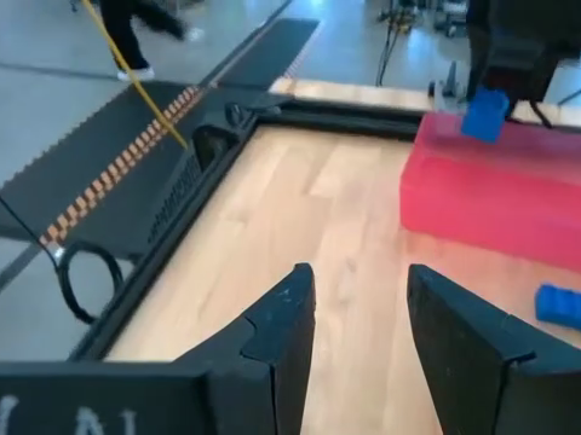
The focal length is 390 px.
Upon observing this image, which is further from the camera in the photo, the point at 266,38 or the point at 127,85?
the point at 266,38

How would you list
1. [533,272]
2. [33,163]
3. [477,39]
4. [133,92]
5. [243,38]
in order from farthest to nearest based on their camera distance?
[243,38] > [133,92] > [33,163] > [533,272] > [477,39]

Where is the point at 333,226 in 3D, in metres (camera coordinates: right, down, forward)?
(0.053, 0.011, 0.471)

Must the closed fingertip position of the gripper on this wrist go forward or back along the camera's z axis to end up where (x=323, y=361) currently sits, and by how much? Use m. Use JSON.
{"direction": "forward", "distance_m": 0.238}

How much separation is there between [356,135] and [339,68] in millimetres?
2450

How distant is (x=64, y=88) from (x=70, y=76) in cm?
20.8

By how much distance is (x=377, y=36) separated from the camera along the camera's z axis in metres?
3.307

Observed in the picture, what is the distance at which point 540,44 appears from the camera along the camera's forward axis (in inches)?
10.82

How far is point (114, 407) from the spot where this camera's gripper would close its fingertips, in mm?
79

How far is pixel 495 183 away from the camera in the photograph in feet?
1.662

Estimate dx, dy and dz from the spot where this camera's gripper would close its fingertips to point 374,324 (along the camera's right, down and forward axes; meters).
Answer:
(0.062, 0.083, 0.262)

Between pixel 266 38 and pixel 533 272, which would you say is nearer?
pixel 533 272

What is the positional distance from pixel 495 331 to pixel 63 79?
11.347ft

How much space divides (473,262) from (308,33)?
3.430 metres

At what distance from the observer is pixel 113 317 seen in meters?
0.379

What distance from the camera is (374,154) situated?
0.576 metres

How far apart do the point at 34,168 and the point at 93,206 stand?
53.9cm

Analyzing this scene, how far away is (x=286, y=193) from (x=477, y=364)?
462 millimetres

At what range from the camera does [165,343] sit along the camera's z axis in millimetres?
372

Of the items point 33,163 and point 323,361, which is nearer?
point 323,361

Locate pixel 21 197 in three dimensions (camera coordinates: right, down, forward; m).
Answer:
(-1.248, -0.092, 1.925)

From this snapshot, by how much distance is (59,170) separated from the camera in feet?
6.785

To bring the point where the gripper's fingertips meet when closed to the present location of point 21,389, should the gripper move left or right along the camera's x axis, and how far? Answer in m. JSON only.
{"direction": "left", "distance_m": 0.044}

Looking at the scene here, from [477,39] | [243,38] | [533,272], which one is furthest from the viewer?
[243,38]

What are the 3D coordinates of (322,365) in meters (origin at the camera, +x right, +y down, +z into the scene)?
(0.029, 0.132, 0.344)

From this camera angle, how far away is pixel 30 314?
1.444 m

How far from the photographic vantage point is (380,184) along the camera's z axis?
525mm
